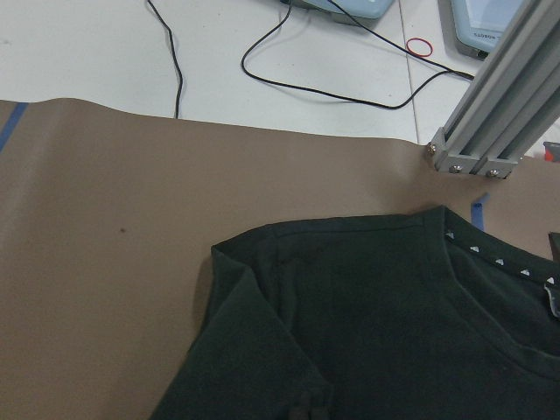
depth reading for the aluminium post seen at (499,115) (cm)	29.5
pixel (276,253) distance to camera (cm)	30.1
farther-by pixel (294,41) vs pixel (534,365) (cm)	32.6
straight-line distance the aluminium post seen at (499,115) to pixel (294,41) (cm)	37.9
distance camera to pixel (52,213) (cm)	30.8
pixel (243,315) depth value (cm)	26.1
